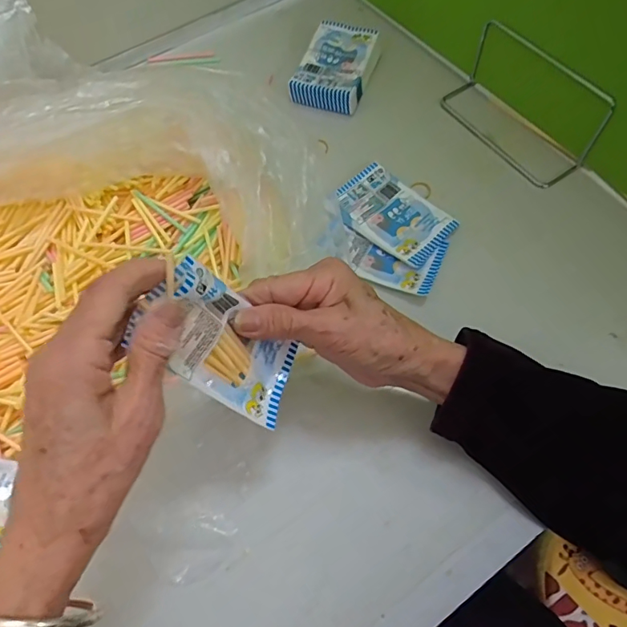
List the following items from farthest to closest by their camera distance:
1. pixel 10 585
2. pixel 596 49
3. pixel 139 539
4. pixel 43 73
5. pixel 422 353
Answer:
1. pixel 43 73
2. pixel 596 49
3. pixel 139 539
4. pixel 422 353
5. pixel 10 585

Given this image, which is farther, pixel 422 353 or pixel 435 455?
pixel 435 455

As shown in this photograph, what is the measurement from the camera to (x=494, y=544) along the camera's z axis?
1.067ft

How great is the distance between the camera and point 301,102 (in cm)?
49.7

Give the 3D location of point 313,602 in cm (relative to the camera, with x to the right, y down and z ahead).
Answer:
(0.0, 18.9, 31.5)

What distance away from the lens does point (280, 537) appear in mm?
333

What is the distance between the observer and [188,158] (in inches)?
16.00

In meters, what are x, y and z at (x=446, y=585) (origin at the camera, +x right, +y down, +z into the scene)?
(0.087, 0.178, 0.316)

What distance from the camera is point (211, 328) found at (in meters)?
0.27

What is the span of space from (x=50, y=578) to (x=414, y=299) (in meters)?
0.30

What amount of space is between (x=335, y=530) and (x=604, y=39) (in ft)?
1.35

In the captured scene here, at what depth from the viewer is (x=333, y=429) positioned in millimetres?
355

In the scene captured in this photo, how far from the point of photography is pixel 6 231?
407mm

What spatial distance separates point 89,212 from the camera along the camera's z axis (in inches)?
16.58

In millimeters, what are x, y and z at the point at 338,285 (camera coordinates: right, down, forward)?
(15, -17, 288)

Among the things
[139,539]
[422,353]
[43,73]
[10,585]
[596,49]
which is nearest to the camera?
[10,585]

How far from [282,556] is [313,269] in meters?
0.20

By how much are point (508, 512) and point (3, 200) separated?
0.47m

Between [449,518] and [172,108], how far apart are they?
374 millimetres

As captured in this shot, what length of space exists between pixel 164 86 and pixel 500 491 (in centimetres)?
40.7

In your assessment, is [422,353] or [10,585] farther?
[422,353]

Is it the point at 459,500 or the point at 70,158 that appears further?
the point at 70,158

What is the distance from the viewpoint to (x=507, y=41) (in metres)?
0.46
